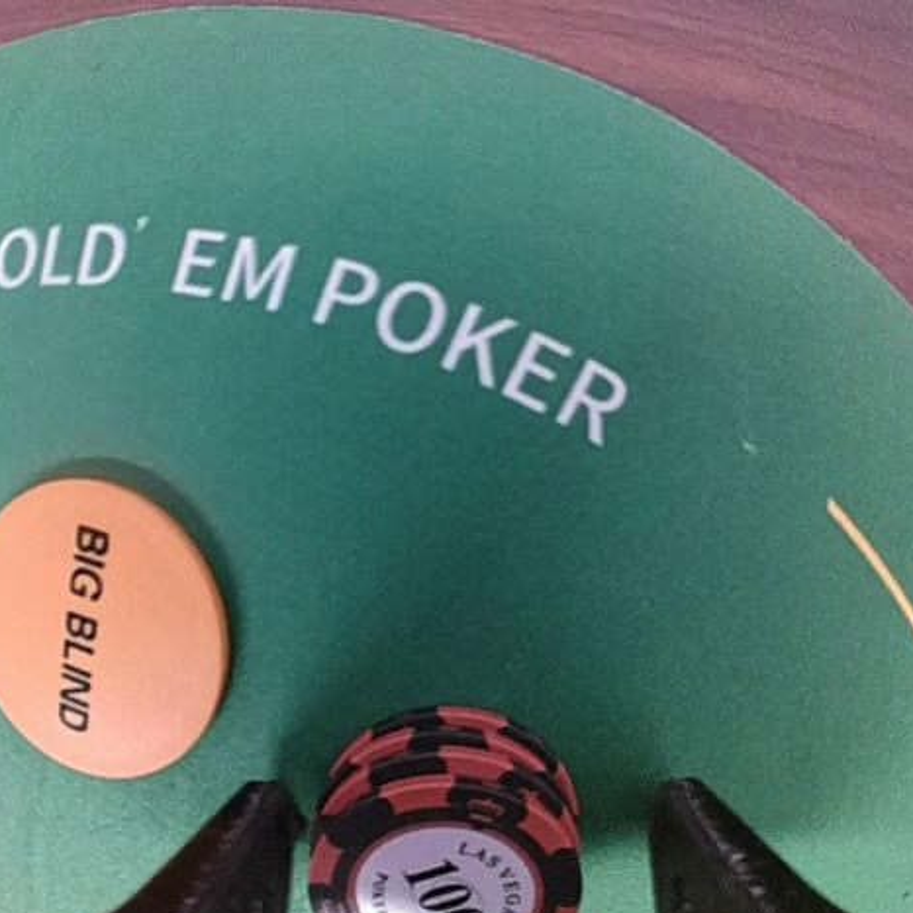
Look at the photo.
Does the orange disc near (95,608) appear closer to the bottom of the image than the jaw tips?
no

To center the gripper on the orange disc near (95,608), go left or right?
left

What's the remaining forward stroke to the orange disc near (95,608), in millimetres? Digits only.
12

